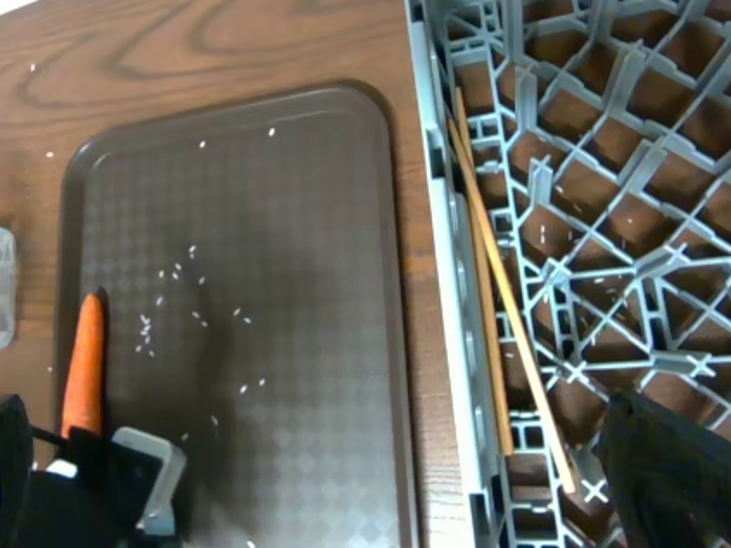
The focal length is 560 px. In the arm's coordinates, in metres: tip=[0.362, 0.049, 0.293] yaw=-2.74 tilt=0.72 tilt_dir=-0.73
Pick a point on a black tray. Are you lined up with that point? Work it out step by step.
Black tray: pixel (249, 184)
Spot straight below the gripper: (459, 385)
Gap right in the image ~ -0.169 m
Gap up in the image ~ 0.148 m
Image right, in the arm's axes = (cos(yaw), sin(yaw)) = (cos(-2.74), sin(-2.74)) = (-0.920, -0.391)
Image up, in the arm's axes = (-sin(yaw), cos(yaw)) = (0.391, -0.920)
Move = gap right * image right + gap up * image up = -0.169 * (-0.920, -0.391) + 0.148 * (0.391, -0.920) = (0.213, -0.070) m
Goal = tip + move = (0.362, 0.049) + (0.213, -0.070) = (0.575, -0.021) m
Length of the move = sqrt(0.213**2 + (-0.070)**2) = 0.224 m
Lined up (within 0.02 m)? 0.224 >= 0.02, so no
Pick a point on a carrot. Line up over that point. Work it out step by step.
Carrot: pixel (82, 415)
Spot straight below the gripper: (459, 385)
Gap right in the image ~ -0.300 m
Gap up in the image ~ -0.036 m
Image right, in the arm's axes = (cos(yaw), sin(yaw)) = (cos(-2.74), sin(-2.74)) = (-0.920, -0.391)
Image up, in the arm's axes = (-sin(yaw), cos(yaw)) = (0.391, -0.920)
Move = gap right * image right + gap up * image up = -0.300 * (-0.920, -0.391) + (-0.036) * (0.391, -0.920) = (0.262, 0.150) m
Goal = tip + move = (0.362, 0.049) + (0.262, 0.150) = (0.624, 0.199) m
Length of the move = sqrt(0.262**2 + 0.150**2) = 0.302 m
Lined up before moving (within 0.02 m)? 0.302 >= 0.02, so no
